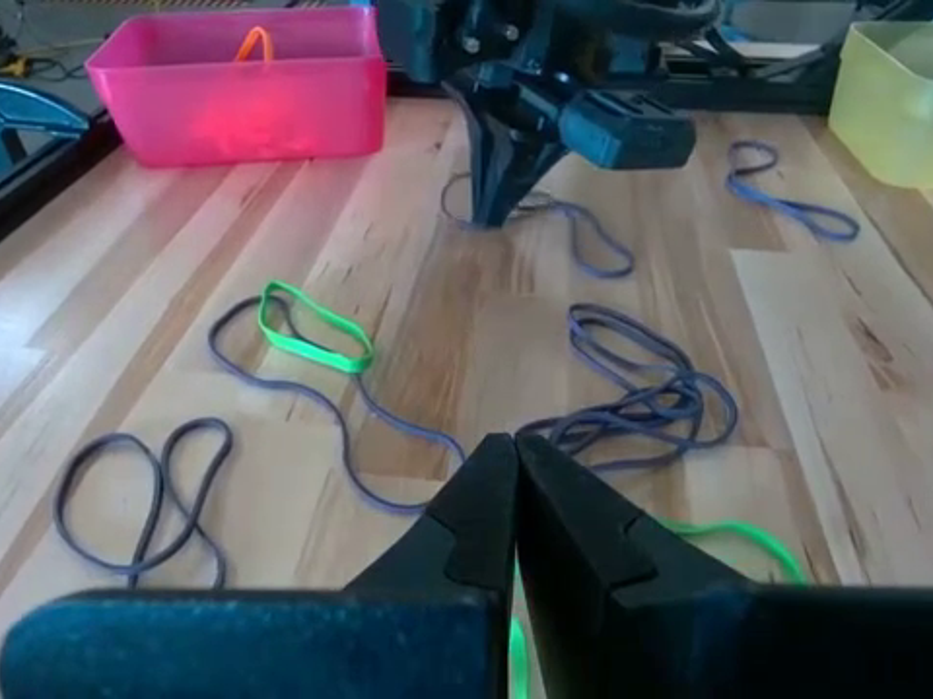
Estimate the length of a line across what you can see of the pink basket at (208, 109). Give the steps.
Real size ≈ 17.5 cm
Edges: (99, 92), (386, 81)
Apparent size = sqrt((386 - 99)^2 + (92 - 81)^2) = 287 px
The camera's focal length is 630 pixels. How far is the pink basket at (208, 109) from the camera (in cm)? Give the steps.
Depth = focal length * real size / apparent size = 630 * 17.5 / 287 = 38.4 cm
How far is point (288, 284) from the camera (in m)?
0.323
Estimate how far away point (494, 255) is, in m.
0.341
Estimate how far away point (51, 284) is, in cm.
32.3
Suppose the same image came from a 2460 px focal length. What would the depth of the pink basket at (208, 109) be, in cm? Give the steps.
Depth = focal length * real size / apparent size = 2460 * 17.5 / 287 = 150.0 cm
